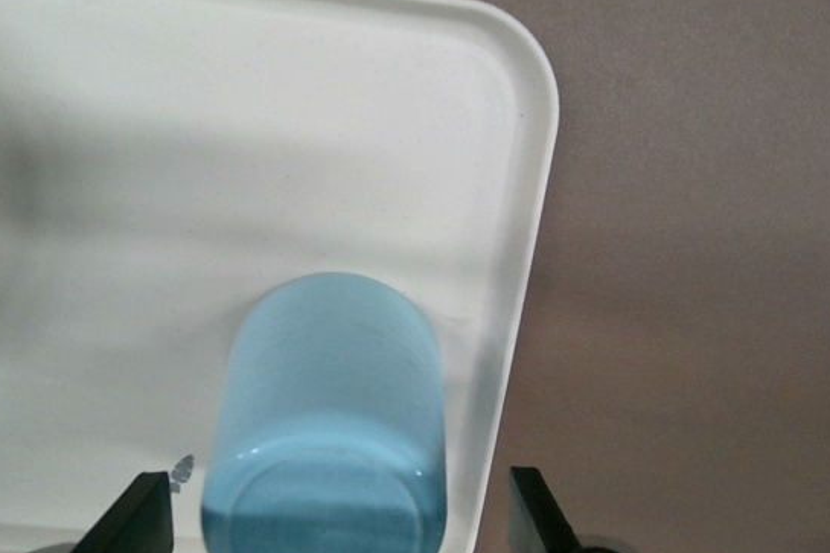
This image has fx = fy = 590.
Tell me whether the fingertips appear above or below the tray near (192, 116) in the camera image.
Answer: Below.
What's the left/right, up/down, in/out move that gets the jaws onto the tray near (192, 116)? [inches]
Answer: Left: 1.9 in; up: 4.1 in; forward: 1.2 in.
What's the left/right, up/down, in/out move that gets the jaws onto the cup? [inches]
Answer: Left: 0.0 in; up: 1.1 in; back: 1.5 in.
